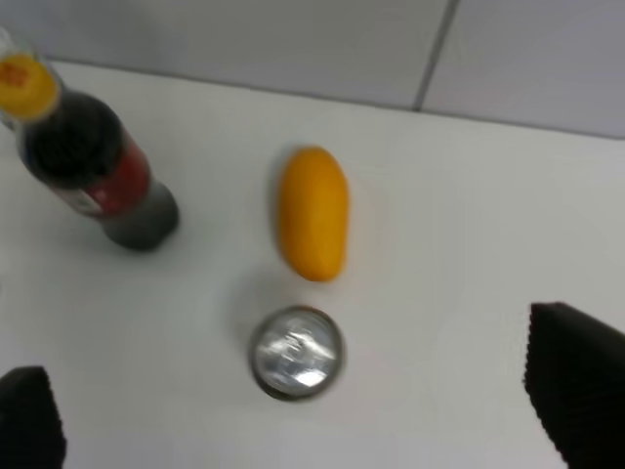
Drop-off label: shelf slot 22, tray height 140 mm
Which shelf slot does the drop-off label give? Slot 22
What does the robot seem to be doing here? Picking up objects from a table
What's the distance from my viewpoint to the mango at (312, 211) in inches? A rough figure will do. 19
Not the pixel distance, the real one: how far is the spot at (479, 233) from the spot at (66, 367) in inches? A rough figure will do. 14
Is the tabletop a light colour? Yes, the tabletop is white or pale grey.
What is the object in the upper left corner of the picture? A bottle of dark liquid
